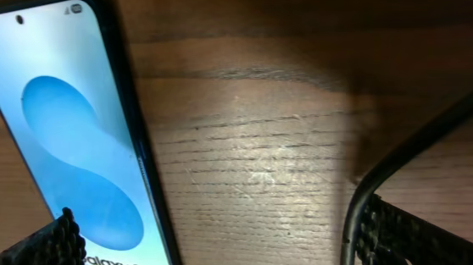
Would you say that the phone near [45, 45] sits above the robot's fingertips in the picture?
yes
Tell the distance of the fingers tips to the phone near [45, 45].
around 9.3 centimeters
